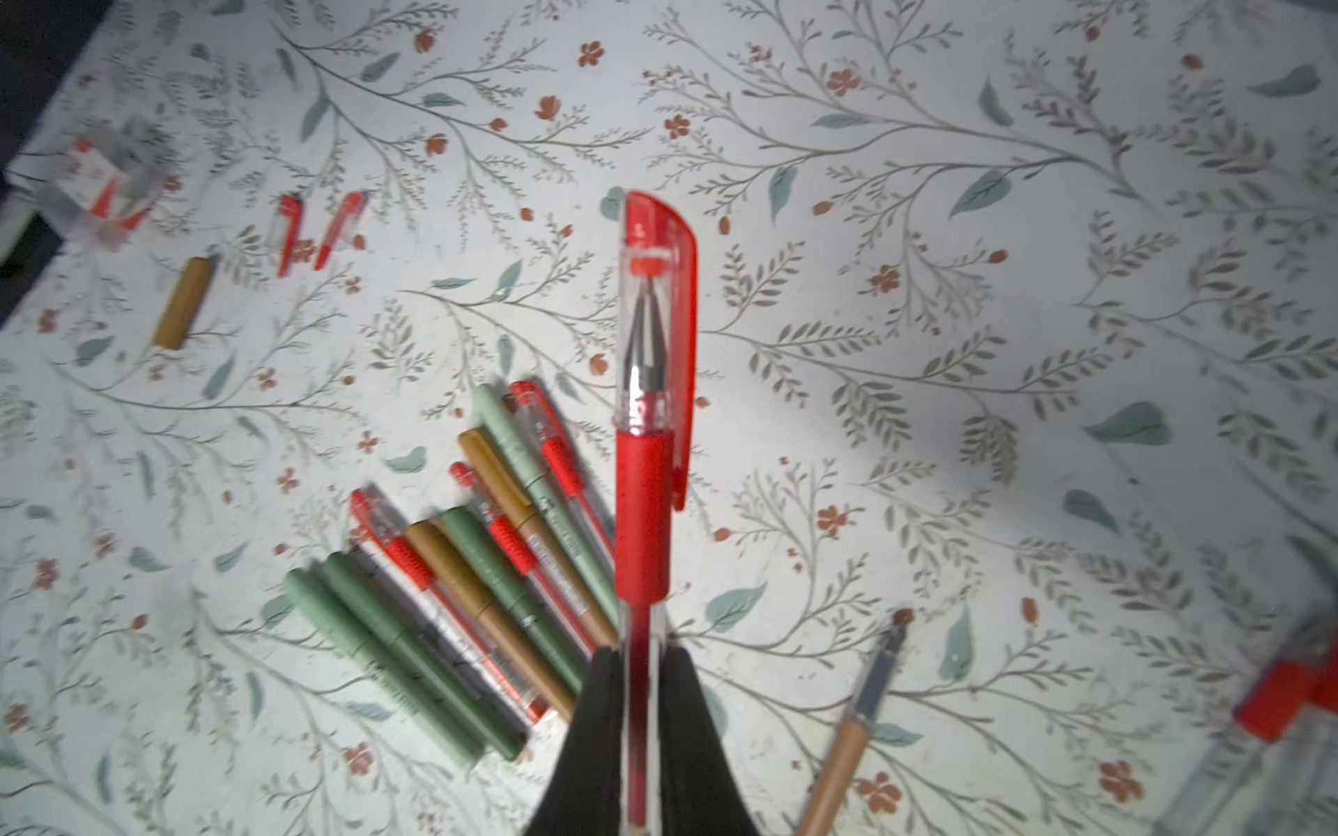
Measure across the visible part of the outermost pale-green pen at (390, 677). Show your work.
Real size: about 13.6 cm
Edge pixels: (287, 574), (475, 762)
Apparent size = sqrt((475 - 287)^2 + (762 - 574)^2) = 266 px
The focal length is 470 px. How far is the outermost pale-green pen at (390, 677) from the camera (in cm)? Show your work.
Distance from the camera = focal length * real size / apparent size = 470 * 13.6 / 266 = 24.0 cm
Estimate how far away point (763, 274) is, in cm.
24.3
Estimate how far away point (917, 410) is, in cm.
21.9
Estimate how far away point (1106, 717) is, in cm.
18.8
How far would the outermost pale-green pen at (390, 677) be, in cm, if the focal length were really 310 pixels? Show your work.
Distance from the camera = focal length * real size / apparent size = 310 * 13.6 / 266 = 15.8 cm
